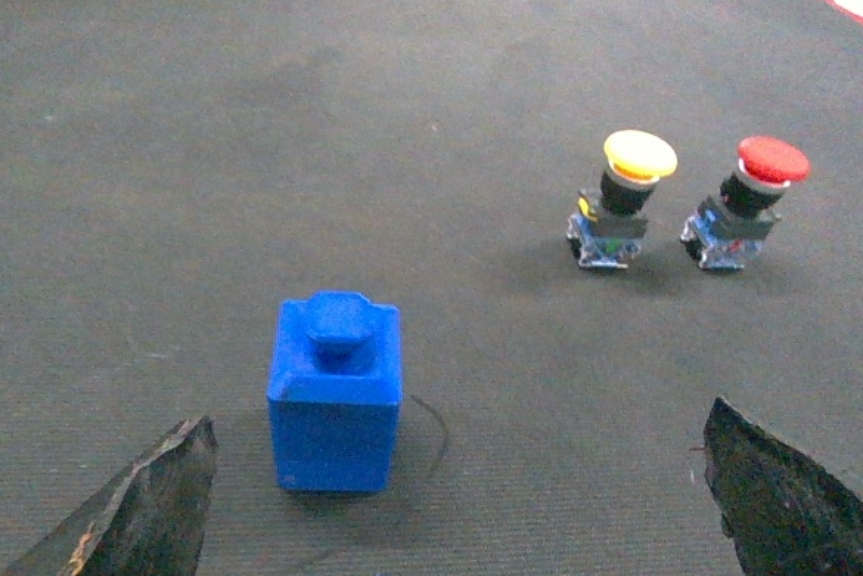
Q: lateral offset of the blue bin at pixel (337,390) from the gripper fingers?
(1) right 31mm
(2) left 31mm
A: (2) left 31mm
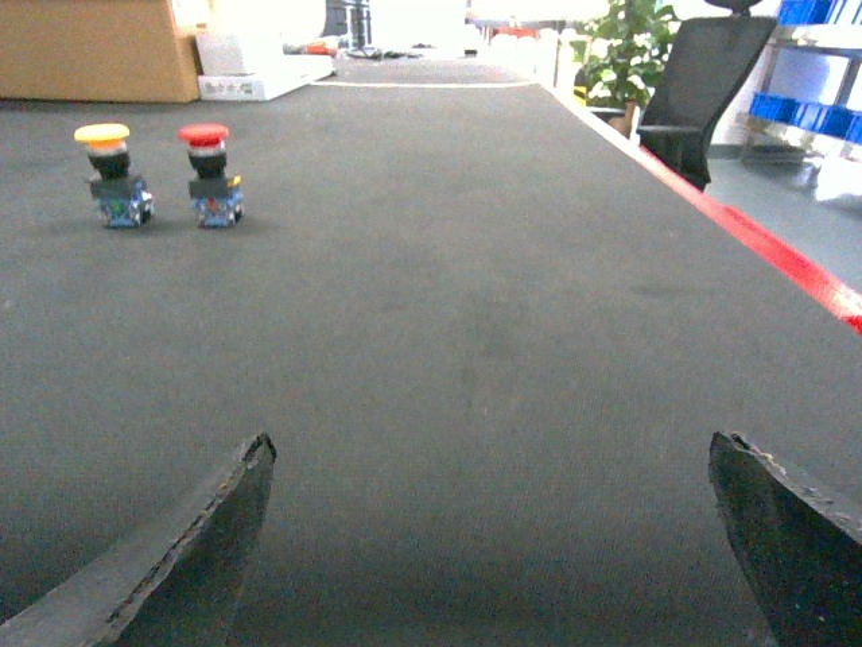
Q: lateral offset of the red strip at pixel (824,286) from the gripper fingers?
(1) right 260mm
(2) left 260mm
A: (1) right 260mm
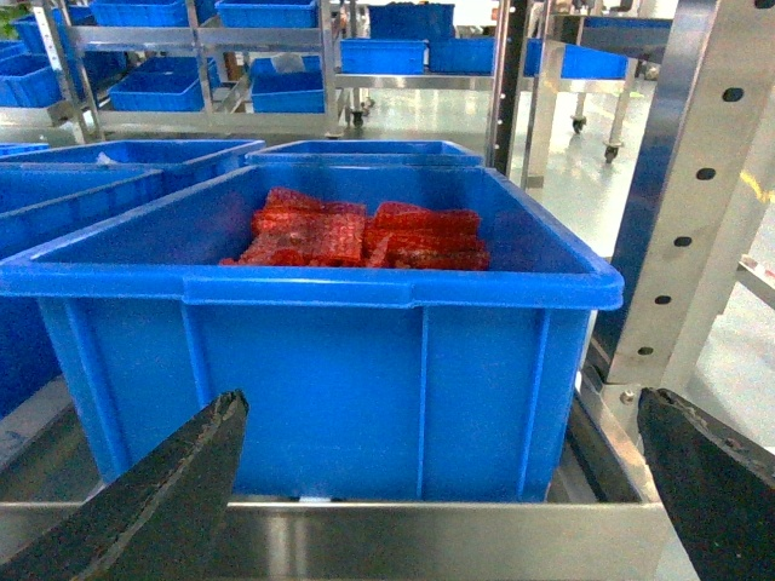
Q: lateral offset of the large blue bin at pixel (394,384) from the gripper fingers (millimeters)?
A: Left 13mm
